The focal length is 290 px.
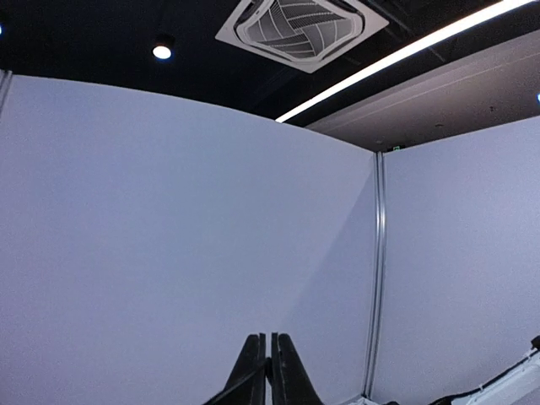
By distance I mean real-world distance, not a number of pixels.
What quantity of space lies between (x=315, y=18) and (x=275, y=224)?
5.169 feet

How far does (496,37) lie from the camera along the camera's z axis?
4.839 ft

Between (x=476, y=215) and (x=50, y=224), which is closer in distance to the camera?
(x=50, y=224)

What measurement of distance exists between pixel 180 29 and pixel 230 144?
96.87 inches

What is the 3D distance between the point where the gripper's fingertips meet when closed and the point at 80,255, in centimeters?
60.0

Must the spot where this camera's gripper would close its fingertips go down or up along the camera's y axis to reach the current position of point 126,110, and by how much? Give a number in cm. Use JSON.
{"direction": "up", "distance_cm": 26.1}

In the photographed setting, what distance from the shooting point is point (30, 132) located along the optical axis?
484mm

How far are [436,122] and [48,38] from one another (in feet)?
14.91

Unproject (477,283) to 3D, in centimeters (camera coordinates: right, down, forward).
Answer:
(60.8, 24.6, 65.4)

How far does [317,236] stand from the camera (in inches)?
33.49

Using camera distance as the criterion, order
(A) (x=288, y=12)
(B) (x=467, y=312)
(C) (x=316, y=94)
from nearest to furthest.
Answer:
(B) (x=467, y=312) < (A) (x=288, y=12) < (C) (x=316, y=94)

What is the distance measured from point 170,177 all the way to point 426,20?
229.6 cm

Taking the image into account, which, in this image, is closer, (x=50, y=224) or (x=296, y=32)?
(x=50, y=224)

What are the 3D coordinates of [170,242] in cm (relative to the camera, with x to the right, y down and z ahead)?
(-22.5, 10.2, 63.5)

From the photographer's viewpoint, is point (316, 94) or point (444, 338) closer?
point (444, 338)

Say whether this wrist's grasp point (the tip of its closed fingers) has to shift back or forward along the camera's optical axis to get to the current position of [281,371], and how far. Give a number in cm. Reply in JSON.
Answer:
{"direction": "back", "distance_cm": 2.5}

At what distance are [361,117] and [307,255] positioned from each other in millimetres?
2562

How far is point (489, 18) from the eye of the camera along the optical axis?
1161 millimetres

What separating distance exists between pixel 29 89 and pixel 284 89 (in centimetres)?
317.2

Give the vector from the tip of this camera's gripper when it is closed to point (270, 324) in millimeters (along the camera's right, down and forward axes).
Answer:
(8, 295, 649)

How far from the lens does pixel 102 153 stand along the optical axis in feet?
1.88

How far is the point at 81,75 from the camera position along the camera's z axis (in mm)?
3085

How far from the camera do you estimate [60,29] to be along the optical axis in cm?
221.8

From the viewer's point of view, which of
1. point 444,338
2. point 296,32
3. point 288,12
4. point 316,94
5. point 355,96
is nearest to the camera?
point 444,338

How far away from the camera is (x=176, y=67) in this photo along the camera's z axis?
3113 mm

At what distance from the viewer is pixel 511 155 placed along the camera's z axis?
600 millimetres

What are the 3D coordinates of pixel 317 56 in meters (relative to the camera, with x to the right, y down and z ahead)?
(0.397, -1.126, 2.063)
